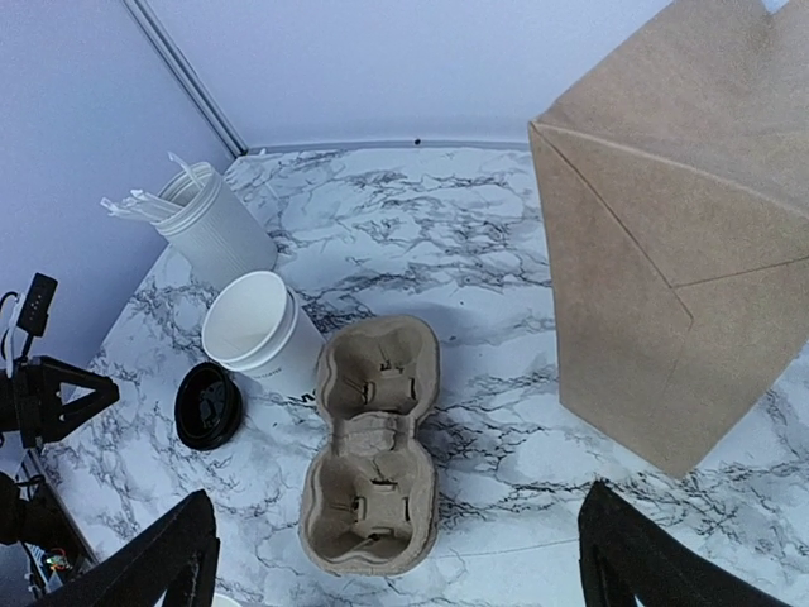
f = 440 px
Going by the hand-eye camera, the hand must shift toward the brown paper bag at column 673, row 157 up.
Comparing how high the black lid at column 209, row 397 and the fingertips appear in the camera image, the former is higher.
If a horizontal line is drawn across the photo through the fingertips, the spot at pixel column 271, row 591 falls below it.
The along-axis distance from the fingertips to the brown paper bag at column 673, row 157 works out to 5 cm.
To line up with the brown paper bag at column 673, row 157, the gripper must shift right.
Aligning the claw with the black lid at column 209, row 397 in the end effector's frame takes 21 cm to the left and 21 cm down.
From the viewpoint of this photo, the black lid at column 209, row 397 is 45 cm away.
